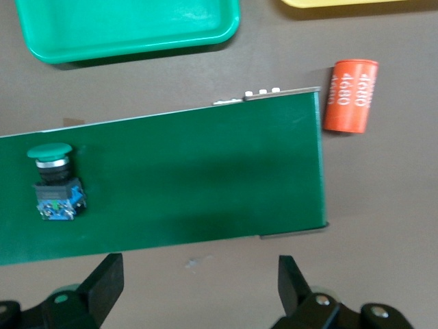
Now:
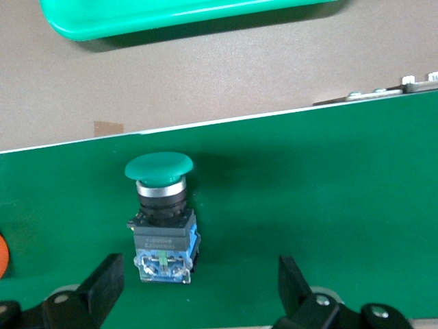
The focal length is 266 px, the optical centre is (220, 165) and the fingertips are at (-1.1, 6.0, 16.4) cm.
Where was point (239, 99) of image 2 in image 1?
[164, 103]
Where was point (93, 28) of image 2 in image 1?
[60, 56]
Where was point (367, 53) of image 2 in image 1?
[244, 74]
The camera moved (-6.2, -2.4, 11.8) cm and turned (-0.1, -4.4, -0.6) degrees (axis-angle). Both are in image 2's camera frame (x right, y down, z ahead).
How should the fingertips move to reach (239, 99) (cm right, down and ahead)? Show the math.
Same point in image 1: (164, 103)
Lens distortion: small
Without the rotation = (164, 103) rotated by (0.1, 4.4, 0.6) degrees = (186, 103)
Disparity in x = 186 - 239 = -53 px
Pixels from centre = 186 - 220 = -34 px
Depth = (focal length · move right - pixels from centre · move ahead) / disparity = (266 · (-6.2) - (-34) · 11.8) / (-53) = (-1649.2 - (-401.2)) / (-53) = -1248 / (-53) = 23.5 cm
Right of the camera = (x - centre x) · depth / focal length = (239 - 220) · 23.5 / 266 = 1.7 cm
Down from the camera = (y - centre y) · depth / focal length = (99 - 165) · 23.5 / 266 = -5.8 cm
From the fingertips = (right, down, depth) - fingertips = (1.7, -5.8, 23.5) - (-1.1, 6.0, 16.4) = (2.8, -11.8, 7.1) cm
Between the fingers? no
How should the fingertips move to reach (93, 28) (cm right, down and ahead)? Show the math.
Same point in image 1: (60, 56)
Lens distortion: small
Without the rotation = (60, 56) rotated by (0.1, 4.4, 0.6) degrees = (88, 58)
Disparity in y = 58 - 28 = 30 px
Pixels from centre = 58 - 165 = -107 px
Depth = (focal length · move down - pixels from centre · move ahead) / disparity = (266 · (-2.4) - (-107) · 11.8) / 30 = (-638.4 - (-1262.6)) / 30 = 624.2 / 30 = 20.8 cm
Right of the camera ≈ -10.1 cm
Down from the camera ≈ -10.9 cm
From the fingertips = (right, down, depth) - fingertips = (-10.1, -10.9, 20.8) - (-1.1, 6.0, 16.4) = (-9.0, -16.9, 4.4) cm
Between the fingers? no
